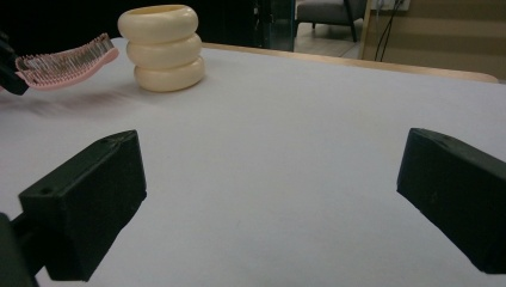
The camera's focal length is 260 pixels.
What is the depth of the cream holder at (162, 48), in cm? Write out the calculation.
Physical size ≈ 9.9 cm
Edges: (127, 53), (201, 43)
Size in the image = √((201 − 127)² + (53 − 43)²) = 75 px
Distance from the camera = focal length × physical size ÷ size in the image = 260 × 9.9 ÷ 75 = 34.3 cm
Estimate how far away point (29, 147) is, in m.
0.270
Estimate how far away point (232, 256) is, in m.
0.151
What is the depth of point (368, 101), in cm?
29.9
